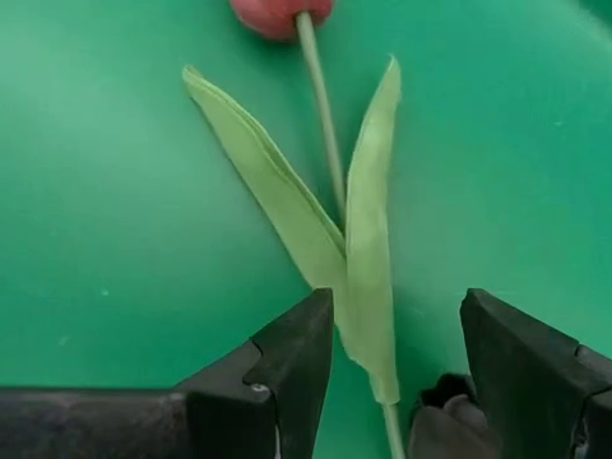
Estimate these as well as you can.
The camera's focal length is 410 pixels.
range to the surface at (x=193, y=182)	13.2 centimeters
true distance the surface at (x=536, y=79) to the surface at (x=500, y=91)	1.6 centimeters
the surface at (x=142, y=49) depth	13.5 centimeters
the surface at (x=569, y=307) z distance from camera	13.8 centimeters
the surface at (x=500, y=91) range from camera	14.5 centimeters
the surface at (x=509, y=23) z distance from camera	14.8 centimeters
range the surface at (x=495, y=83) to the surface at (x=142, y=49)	12.1 centimeters
